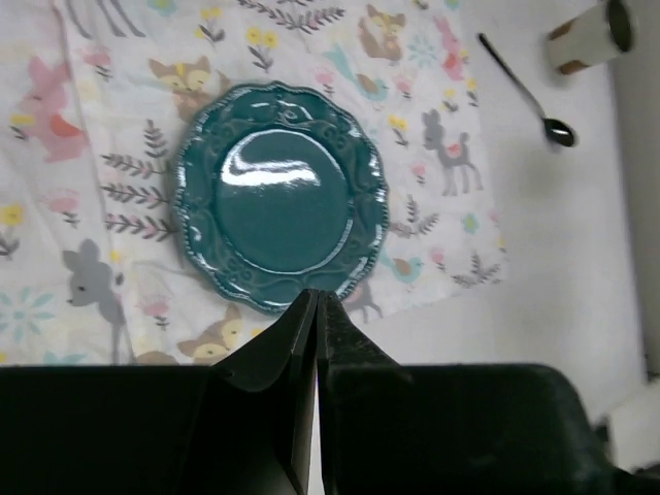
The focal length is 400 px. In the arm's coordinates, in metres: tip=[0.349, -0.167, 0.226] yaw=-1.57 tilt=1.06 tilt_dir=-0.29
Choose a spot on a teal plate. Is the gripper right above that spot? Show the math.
Teal plate: at (281, 201)
Going straight down, the gripper lands at: (212, 295)
Offset right in the image ≈ 0.057 m
Offset up in the image ≈ 0.083 m
Image right, in the arm's axes = (cos(yaw), sin(yaw)) = (cos(-1.57), sin(-1.57)) = (0.001, -1.000)
Image up, in the arm's axes = (-sin(yaw), cos(yaw)) = (1.000, 0.001)
Move = offset right × image right + offset up × image up = 0.057 × (0.001, -1.000) + 0.083 × (1.000, 0.001) = (0.083, -0.057) m
New position = tip + move = (0.349, -0.167) + (0.083, -0.057) = (0.432, -0.224) m
Length of the move = √(0.083² + (-0.057)²) = 0.101 m
Lined up (within 0.02 m)? 0.101 ≥ 0.02, so no
